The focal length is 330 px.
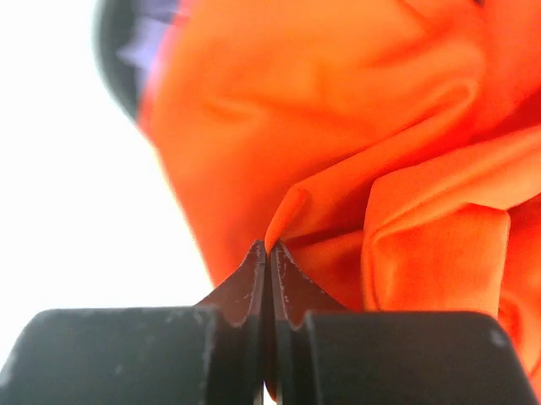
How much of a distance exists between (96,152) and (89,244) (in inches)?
3.48

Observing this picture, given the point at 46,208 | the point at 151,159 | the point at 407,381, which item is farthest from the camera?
the point at 46,208

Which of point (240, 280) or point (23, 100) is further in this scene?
point (23, 100)

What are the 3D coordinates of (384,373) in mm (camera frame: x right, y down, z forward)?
(10, 15, 29)

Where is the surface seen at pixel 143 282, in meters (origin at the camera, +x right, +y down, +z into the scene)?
(-0.119, 0.072, 0.307)

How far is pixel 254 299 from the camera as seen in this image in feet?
0.27

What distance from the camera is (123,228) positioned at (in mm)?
304

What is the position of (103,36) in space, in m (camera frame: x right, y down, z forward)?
(-0.126, -0.127, 0.245)

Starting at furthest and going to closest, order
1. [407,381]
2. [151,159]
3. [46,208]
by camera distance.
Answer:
[46,208]
[151,159]
[407,381]

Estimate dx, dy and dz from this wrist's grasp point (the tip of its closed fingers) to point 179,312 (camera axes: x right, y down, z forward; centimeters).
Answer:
(-0.8, -0.7, -11.6)

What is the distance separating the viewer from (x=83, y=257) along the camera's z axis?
31.8cm

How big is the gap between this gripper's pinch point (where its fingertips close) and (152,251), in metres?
0.19

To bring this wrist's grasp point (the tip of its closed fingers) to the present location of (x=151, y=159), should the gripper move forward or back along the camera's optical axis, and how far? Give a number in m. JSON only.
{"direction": "forward", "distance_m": 0.138}

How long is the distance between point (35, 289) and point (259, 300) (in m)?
0.36

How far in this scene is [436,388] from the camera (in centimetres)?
2.9

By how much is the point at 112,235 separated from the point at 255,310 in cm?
27.6

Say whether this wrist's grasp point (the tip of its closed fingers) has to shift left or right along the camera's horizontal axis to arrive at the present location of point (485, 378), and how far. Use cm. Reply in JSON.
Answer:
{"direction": "right", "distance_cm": 2.1}

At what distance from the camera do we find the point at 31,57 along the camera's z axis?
308 mm

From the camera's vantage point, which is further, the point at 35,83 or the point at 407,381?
the point at 35,83

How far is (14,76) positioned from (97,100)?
9.7 centimetres

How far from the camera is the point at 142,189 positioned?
0.965 feet

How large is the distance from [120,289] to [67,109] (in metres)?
0.18

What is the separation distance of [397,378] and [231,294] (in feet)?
0.20

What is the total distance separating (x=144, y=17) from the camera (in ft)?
0.79

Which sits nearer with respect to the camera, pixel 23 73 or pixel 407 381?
pixel 407 381

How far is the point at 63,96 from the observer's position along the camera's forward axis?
0.998ft

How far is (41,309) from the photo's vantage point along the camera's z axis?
13.38 inches
